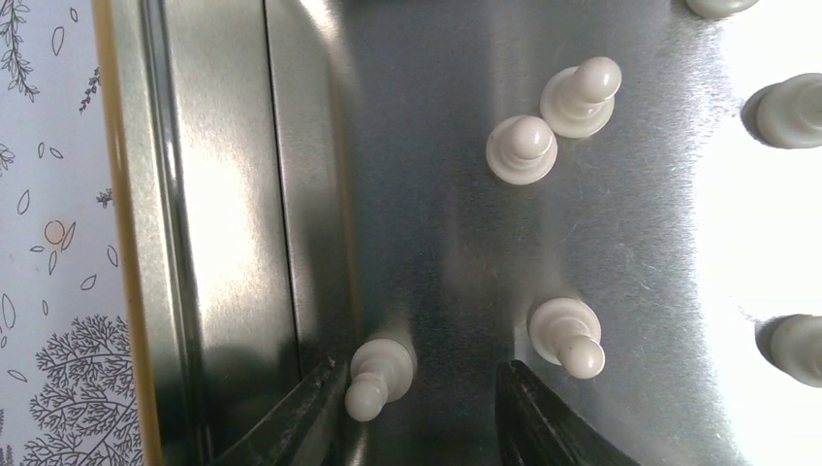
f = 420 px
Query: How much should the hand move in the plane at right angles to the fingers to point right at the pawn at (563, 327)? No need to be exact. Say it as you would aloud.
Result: Thirty-two millimetres right / thirteen millimetres up
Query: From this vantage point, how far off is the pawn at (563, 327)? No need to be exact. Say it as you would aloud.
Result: Ninety-three millimetres
